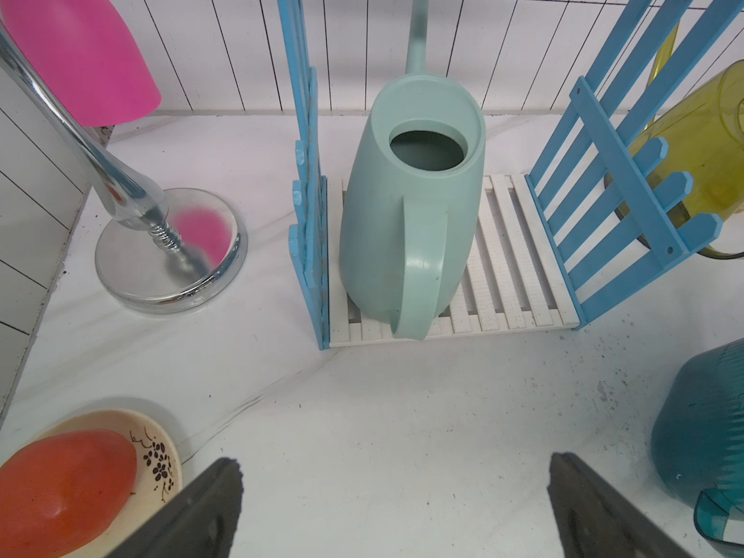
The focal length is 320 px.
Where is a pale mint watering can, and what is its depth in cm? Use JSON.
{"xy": [411, 207], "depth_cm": 20.2}
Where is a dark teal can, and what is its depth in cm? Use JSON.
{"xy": [737, 441], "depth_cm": 24.8}
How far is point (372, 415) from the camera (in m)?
0.30
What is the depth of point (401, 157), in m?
0.23
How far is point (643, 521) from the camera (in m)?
0.06
